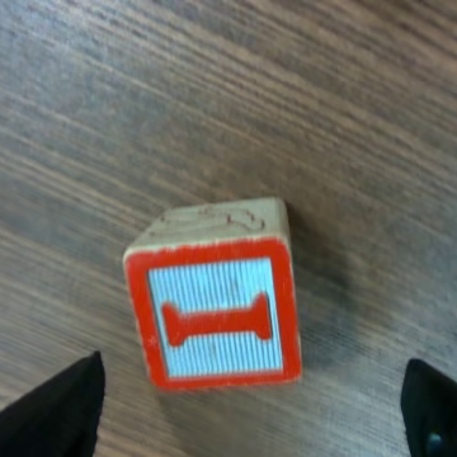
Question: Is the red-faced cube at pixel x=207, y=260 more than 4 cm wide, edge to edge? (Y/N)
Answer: N

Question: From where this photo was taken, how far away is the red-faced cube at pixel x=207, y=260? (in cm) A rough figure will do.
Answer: Roughly 7 cm

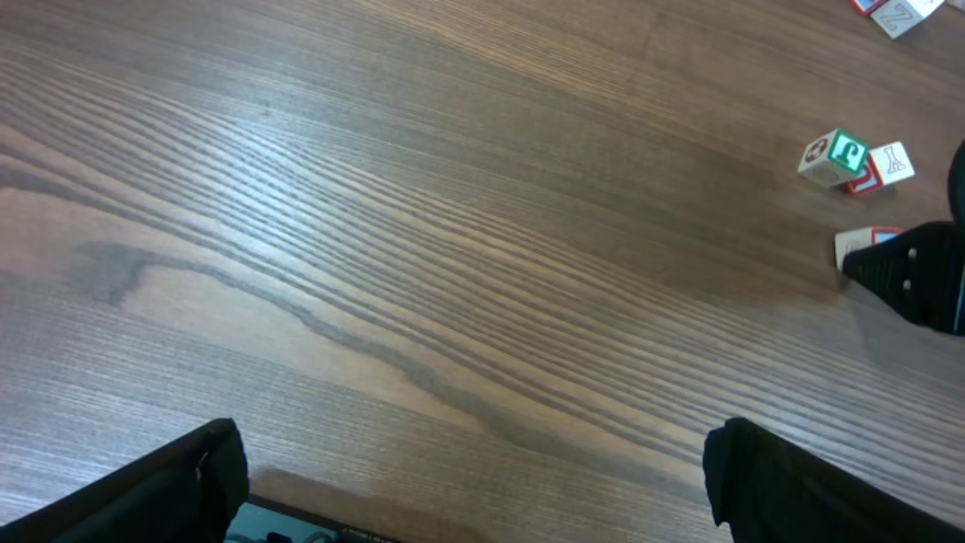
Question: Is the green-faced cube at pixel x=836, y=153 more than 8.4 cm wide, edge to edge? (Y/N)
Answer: N

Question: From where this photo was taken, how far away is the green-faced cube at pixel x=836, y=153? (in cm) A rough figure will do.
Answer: Roughly 37 cm

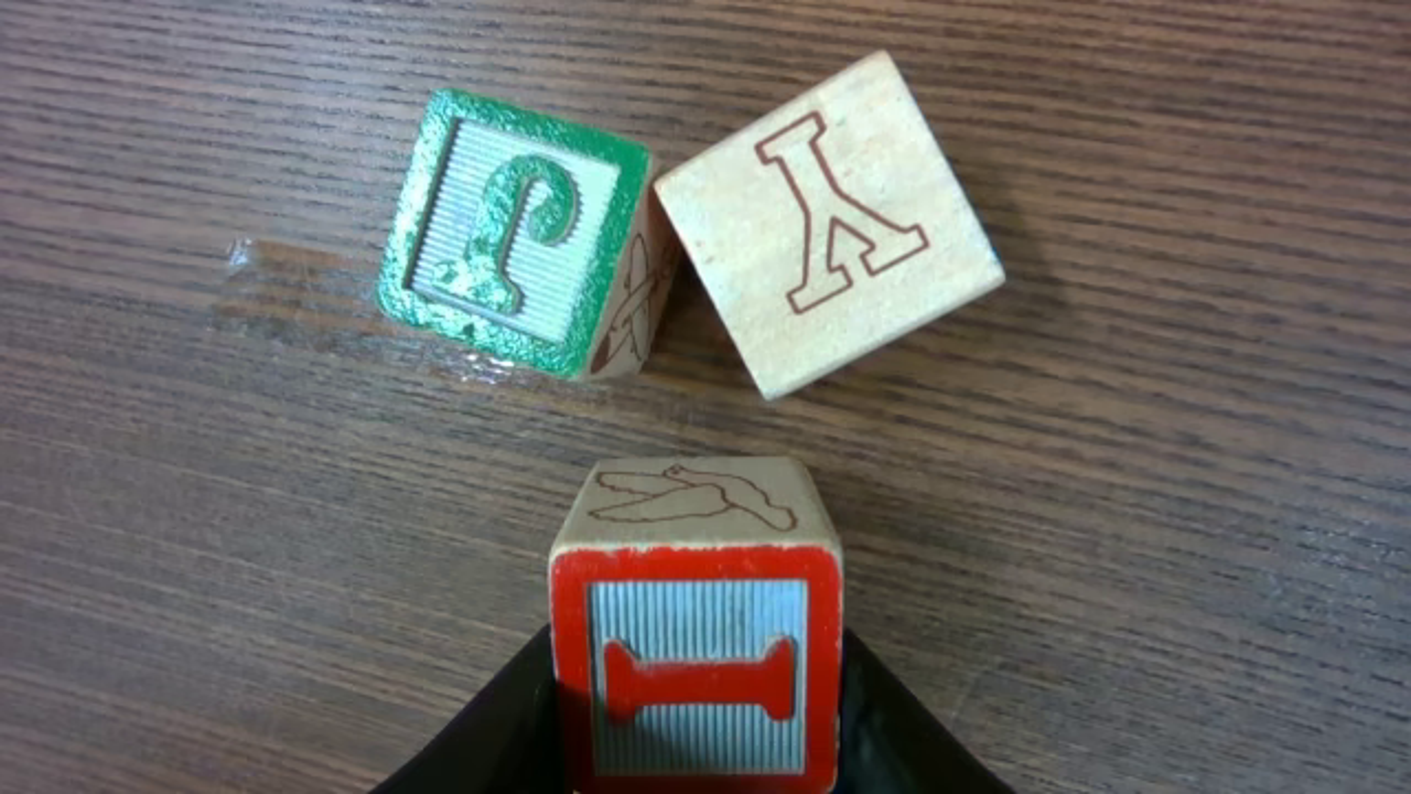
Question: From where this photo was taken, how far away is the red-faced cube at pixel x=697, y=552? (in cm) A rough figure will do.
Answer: Roughly 7 cm

